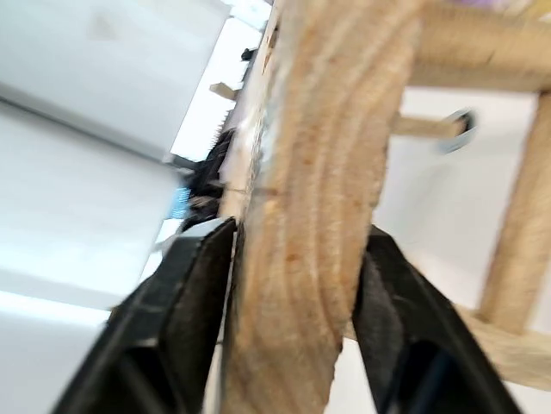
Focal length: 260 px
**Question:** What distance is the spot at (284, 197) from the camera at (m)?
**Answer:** About 0.061 m

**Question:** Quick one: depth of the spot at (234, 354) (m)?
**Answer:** About 0.064 m

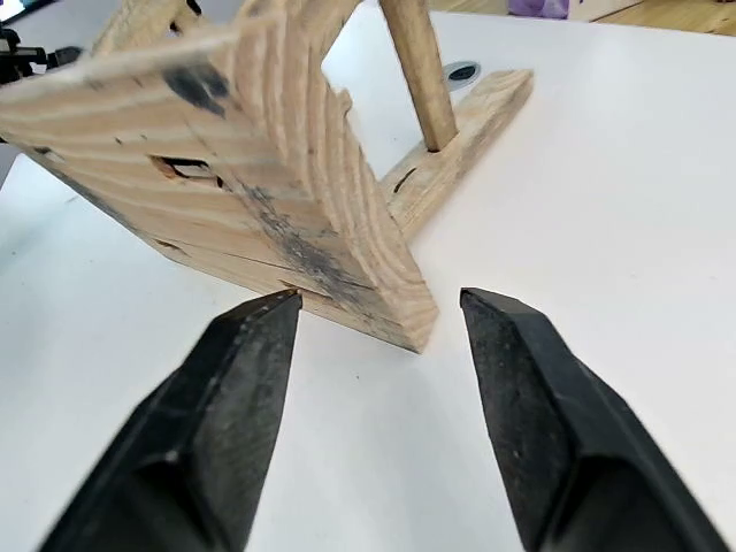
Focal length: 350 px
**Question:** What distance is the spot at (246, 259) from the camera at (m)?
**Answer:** About 0.179 m

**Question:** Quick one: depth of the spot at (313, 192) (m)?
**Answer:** About 0.093 m

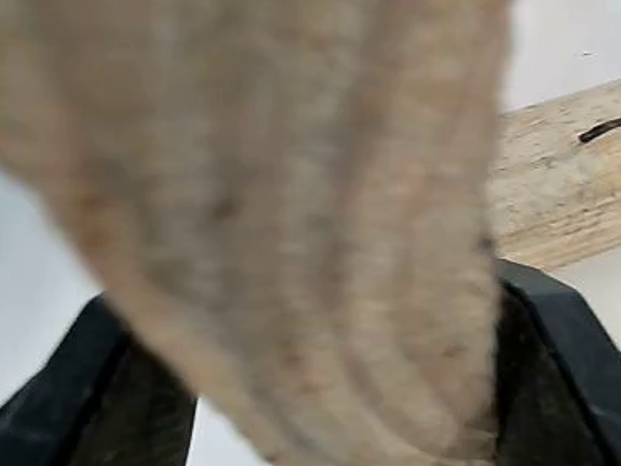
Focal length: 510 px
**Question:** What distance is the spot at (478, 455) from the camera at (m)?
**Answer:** About 0.075 m

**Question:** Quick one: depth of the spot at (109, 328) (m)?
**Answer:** About 0.067 m

